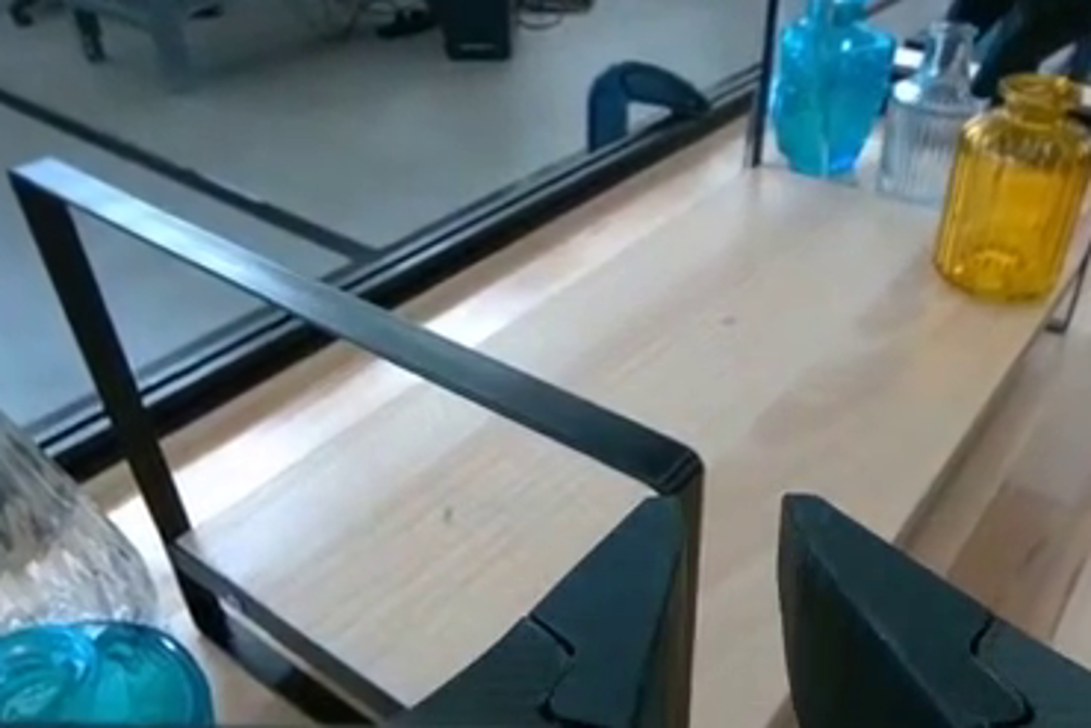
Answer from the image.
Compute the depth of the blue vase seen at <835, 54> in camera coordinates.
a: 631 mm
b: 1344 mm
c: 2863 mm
a
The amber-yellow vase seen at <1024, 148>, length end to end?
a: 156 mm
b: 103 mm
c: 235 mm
b
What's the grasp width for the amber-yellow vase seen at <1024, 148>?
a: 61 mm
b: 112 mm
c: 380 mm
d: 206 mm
a
